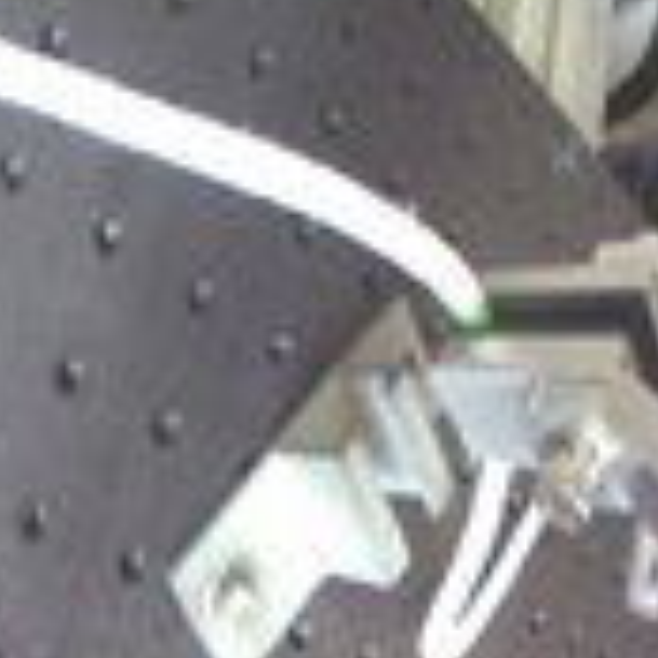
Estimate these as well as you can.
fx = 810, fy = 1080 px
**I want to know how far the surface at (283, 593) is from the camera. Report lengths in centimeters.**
19.3 centimeters

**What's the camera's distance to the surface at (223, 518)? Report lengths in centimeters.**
18.4 centimeters

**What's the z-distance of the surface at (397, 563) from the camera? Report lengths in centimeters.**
18.5 centimeters

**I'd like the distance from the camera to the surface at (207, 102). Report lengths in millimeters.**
191 millimeters

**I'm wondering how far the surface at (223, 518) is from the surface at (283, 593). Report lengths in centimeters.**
2.2 centimeters

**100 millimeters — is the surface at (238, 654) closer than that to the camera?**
no

